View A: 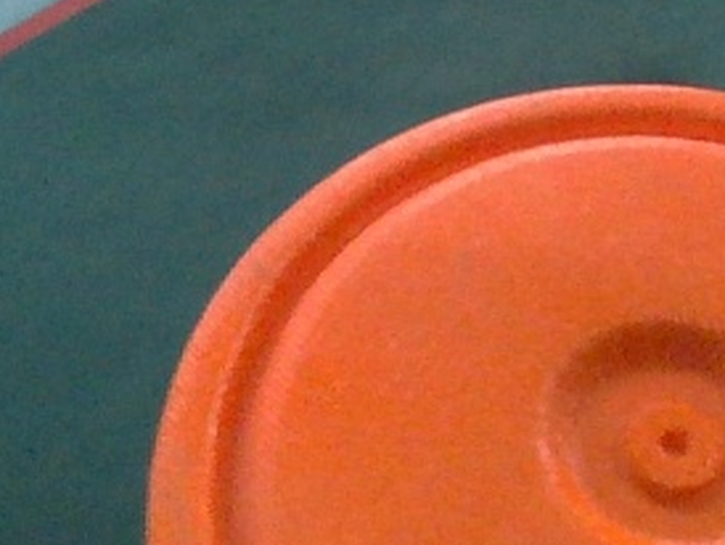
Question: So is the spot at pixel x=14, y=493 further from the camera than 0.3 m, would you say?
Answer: yes

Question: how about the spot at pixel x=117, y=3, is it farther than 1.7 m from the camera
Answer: no

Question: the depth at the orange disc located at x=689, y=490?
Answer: 0.070 m

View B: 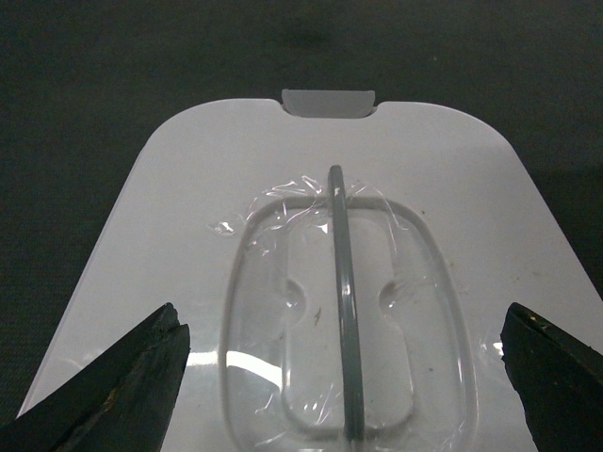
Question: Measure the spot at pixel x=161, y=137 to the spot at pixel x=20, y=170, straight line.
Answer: 0.104 m

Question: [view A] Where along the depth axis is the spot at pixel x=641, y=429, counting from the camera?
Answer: 0.072 m

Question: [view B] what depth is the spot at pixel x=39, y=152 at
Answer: 0.259 m

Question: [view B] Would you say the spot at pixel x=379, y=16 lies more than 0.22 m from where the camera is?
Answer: yes

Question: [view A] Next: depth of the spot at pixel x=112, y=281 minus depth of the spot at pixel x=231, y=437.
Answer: 0.522 m

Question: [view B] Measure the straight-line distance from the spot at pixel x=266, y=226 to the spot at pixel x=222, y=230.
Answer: 0.021 m

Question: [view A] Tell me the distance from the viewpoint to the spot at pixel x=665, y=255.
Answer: 0.073 m

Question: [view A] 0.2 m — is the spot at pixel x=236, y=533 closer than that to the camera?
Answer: yes

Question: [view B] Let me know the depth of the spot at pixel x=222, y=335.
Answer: 0.151 m

